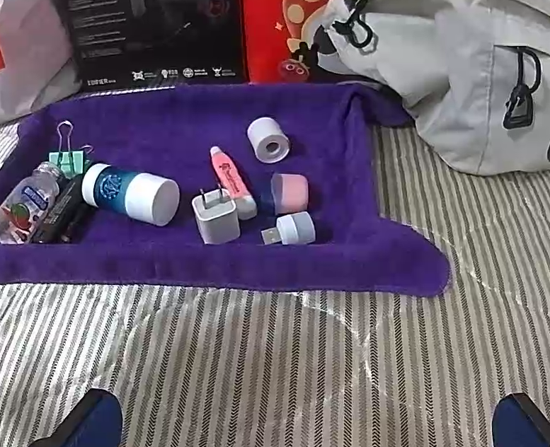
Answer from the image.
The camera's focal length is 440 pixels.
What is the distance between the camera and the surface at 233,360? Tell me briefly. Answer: I'd say 24.8 cm.
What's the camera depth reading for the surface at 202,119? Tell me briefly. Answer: It's 40.8 cm away.
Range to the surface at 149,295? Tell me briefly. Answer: Estimated at 28.4 cm.
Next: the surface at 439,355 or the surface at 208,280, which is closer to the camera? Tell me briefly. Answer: The surface at 439,355, it seems.
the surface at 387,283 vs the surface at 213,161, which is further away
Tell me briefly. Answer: The surface at 213,161 is farther.
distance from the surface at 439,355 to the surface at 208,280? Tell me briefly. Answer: About 15.2 cm, straight-line.
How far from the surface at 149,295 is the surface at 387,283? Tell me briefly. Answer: Looks like 15.8 cm.
